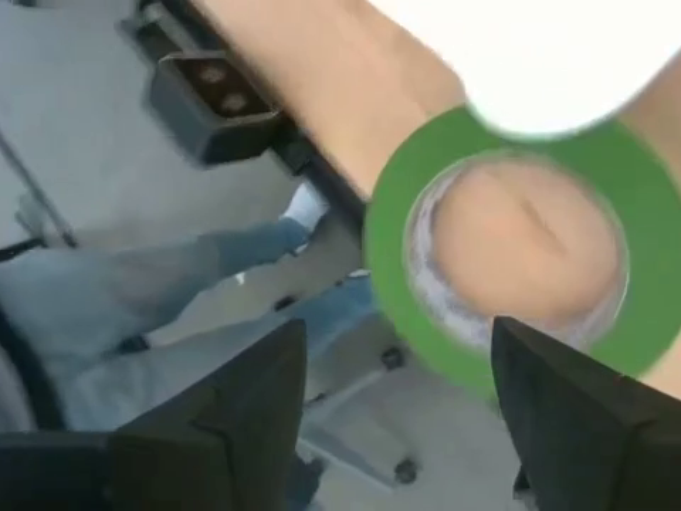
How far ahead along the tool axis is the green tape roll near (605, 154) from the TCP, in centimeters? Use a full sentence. Counting only the direction the gripper points, the green tape roll near (605, 154) is ahead of the jaw tips by 5.2 cm.
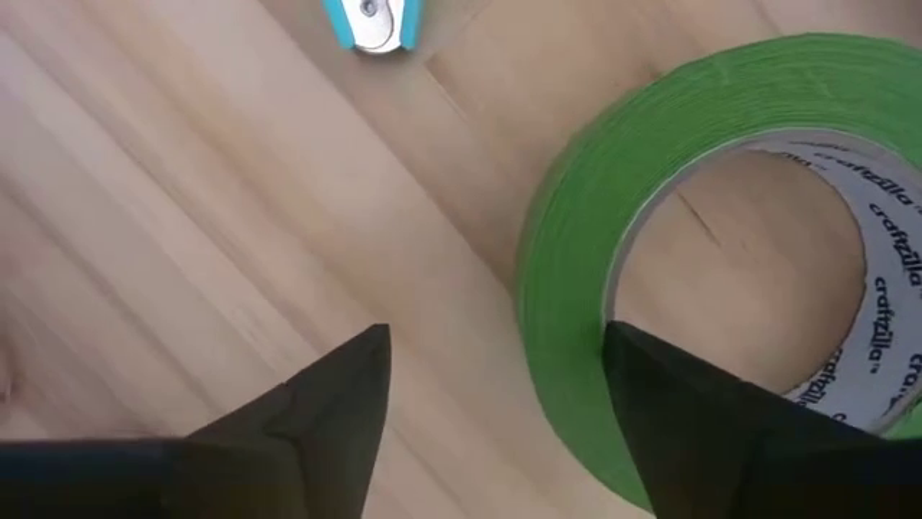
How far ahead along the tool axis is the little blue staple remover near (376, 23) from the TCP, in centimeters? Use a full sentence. Counting only the direction the gripper points, the little blue staple remover near (376, 23) is ahead of the jaw tips by 3.1 cm.
